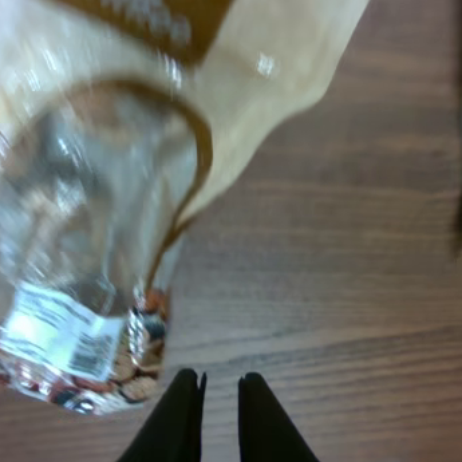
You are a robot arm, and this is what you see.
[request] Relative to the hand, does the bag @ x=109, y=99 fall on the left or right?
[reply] left
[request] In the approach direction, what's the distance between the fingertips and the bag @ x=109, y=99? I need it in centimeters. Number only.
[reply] 10.6
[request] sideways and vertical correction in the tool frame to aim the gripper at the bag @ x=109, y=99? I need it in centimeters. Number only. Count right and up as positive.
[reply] [-4.7, 4.8]
